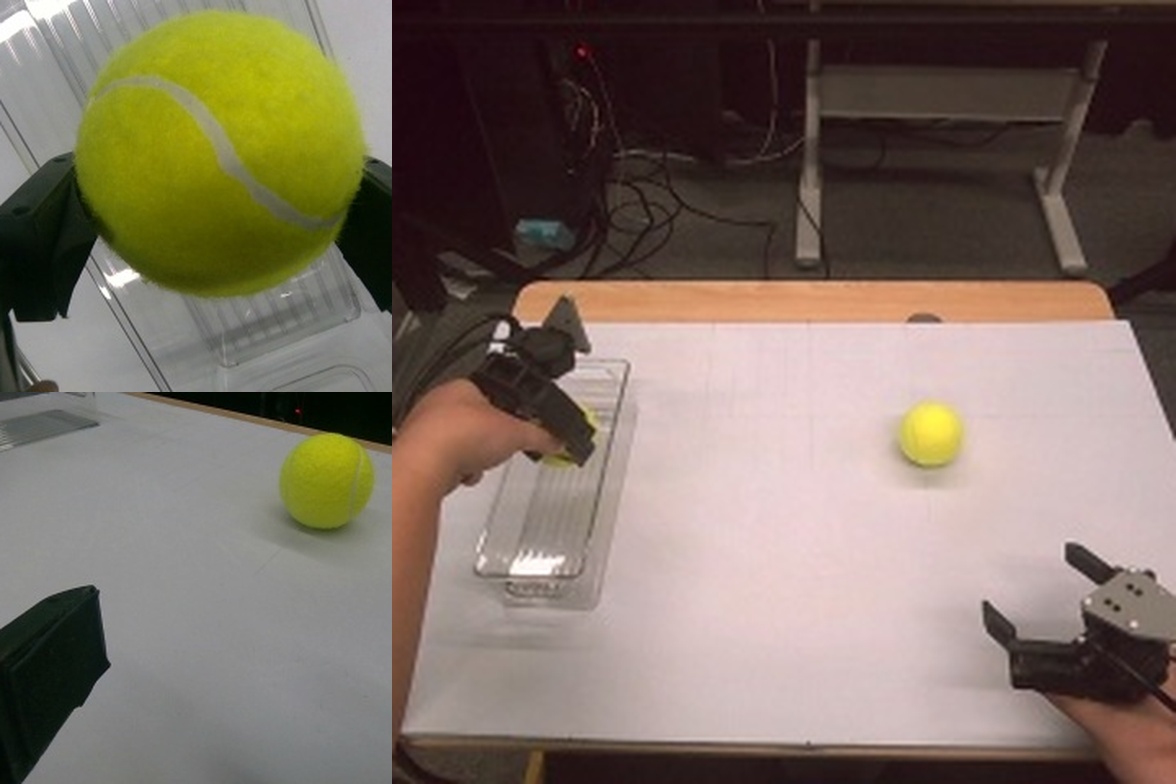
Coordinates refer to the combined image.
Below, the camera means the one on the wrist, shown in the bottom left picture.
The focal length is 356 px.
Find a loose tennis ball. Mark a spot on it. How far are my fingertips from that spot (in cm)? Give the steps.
Where the fingertips would meet: at (275, 608), depth ≈ 11.2 cm
Loose tennis ball: at (327, 481), depth ≈ 22.6 cm
Ahead = object depth - fingertip depth = 22.6 - 11.2 = 11.4 cm
Right of the fingertips ≈ 4.2 cm
Down from the fingertips ≈ -7.5 cm
Distance = √(ahead² + right² + down²) = √(11.4² + 4.2² + (-7.5)²) = 14.3 cm
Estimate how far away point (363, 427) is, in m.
1.413
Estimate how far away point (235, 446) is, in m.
0.400
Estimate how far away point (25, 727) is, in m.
0.061
